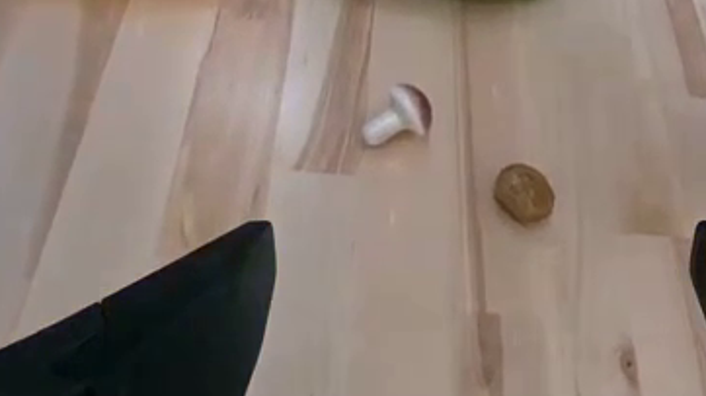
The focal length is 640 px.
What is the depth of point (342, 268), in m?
0.287
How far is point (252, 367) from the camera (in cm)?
9.7
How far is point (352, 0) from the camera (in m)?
0.372
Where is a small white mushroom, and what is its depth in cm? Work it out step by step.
Location: (410, 116)
Opposite edges: (369, 119), (430, 105)
Apparent span = √((430 - 369)² + (119 - 105)²) = 63 px
True span ≈ 3.2 cm
Depth = focal length · true span / apparent span = 640 · 3.2 / 63 = 32.5 cm
